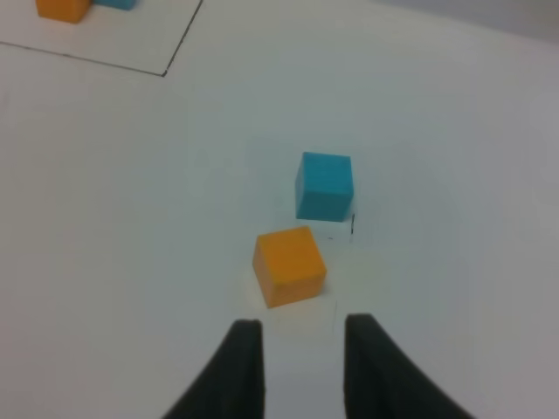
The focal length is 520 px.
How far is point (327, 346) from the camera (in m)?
0.375
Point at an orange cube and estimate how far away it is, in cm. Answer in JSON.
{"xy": [288, 266], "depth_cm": 36.7}
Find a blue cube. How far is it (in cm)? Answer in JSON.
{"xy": [323, 185], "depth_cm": 41.5}
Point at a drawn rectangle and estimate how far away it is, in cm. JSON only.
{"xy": [164, 73], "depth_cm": 54.0}
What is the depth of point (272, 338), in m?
0.373
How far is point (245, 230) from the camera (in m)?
0.427
